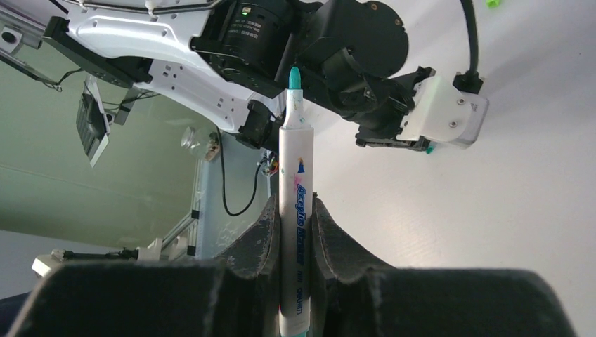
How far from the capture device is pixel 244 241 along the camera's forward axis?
0.294 feet

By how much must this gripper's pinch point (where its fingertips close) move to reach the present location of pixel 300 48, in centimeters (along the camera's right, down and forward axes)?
(0.1, -11.2, 9.0)

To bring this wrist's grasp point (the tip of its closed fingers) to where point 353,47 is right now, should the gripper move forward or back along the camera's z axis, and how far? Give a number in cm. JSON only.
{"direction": "forward", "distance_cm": 5.8}

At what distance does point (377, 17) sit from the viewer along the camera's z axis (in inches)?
8.33

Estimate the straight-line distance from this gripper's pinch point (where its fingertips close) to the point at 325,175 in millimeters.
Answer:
417

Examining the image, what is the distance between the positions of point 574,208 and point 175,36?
39.6 cm

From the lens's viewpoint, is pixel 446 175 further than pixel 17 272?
No

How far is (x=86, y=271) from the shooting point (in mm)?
33

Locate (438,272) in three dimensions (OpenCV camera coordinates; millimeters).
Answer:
(16, 12, 34)

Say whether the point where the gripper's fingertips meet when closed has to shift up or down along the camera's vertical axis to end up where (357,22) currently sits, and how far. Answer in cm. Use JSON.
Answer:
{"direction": "up", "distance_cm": 11.7}

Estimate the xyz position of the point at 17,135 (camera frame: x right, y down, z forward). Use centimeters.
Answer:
(-117.7, -13.9, 124.9)

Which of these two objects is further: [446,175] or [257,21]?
[446,175]

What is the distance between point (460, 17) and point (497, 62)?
0.115 m

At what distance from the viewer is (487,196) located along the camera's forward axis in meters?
0.336

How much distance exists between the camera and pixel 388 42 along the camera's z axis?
0.215m

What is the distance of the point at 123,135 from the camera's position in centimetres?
137.2

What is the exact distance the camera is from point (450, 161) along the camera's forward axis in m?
0.382

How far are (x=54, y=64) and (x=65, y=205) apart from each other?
3.755ft

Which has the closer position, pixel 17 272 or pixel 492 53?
pixel 492 53

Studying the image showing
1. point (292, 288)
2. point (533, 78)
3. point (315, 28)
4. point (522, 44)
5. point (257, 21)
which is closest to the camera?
point (292, 288)

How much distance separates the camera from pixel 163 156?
5.028ft

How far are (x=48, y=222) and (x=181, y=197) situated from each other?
0.749m

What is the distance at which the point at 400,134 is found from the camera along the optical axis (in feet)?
0.968

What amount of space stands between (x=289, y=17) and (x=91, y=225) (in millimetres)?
2059

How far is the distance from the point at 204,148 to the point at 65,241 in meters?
1.489

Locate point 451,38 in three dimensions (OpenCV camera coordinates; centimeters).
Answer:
(22.3, -19.2, 44.3)

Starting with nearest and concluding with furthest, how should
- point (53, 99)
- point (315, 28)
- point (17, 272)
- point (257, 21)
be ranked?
1. point (315, 28)
2. point (257, 21)
3. point (53, 99)
4. point (17, 272)
